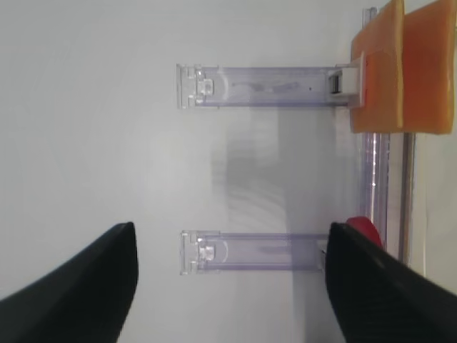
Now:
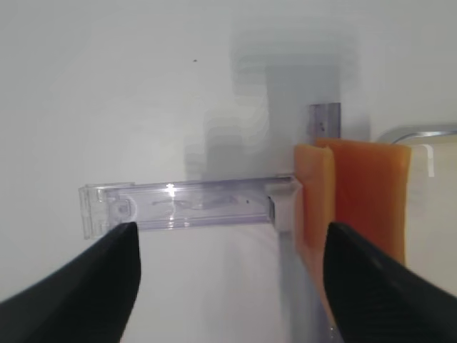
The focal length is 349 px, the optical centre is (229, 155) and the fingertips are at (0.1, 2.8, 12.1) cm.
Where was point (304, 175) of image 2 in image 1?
[366, 49]
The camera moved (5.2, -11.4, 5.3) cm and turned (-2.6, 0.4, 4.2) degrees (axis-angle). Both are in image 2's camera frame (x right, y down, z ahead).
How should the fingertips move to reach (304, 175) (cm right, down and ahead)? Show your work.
In image 1: (366, 49)
Lens distortion: small
Corrected for the turn = (366, 49) rotated by (2.6, -0.4, -4.2) degrees = (357, 22)
Shift in y = 22 − 175 = -153 px
Pixels from centre = 22 − 155 = -133 px
Depth = (focal length × move down − pixels from centre × move ahead) ÷ shift = (349 × (-11.4) − (-133) × 5.3) ÷ (-153) = (-3978.6 − (-704.9)) ÷ (-153) = -3273.7 ÷ (-153) = 21.4 cm
Right of the camera = (x − centre x) × depth ÷ focal length = (304 − 229) × 21.4 ÷ 349 = 4.6 cm
Down from the camera = (y − centre y) × depth ÷ focal length = (175 − 155) × 21.4 ÷ 349 = 1.2 cm
Offset = (right, down, depth) − fingertips = (4.6, 1.2, 21.4) − (0.1, 2.8, 12.1) = (4.5, -1.6, 9.3) cm
Would closing now pinch that exact spot? no
